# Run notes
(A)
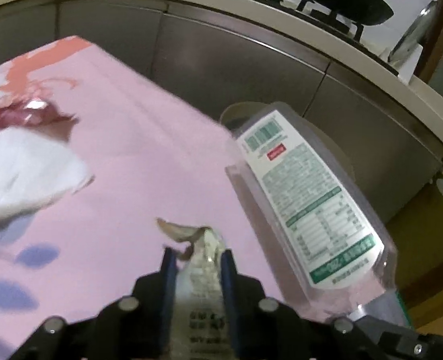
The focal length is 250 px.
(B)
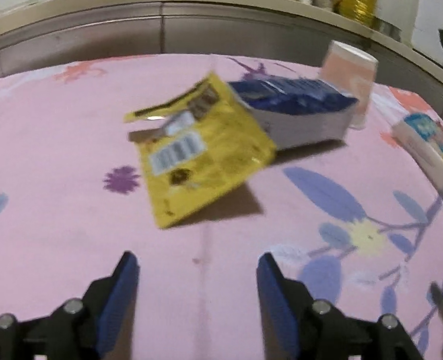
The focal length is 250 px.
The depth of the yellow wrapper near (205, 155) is 0.152 metres.
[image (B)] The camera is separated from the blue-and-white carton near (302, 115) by 0.167 metres.
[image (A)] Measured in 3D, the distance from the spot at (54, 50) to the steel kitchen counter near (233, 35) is 0.348 metres.
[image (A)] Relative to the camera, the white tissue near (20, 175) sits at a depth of 0.124 metres.
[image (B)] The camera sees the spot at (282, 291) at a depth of 0.088 metres.
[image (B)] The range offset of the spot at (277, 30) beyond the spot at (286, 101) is 0.436 metres.
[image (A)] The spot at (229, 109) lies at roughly 0.353 metres from the camera.
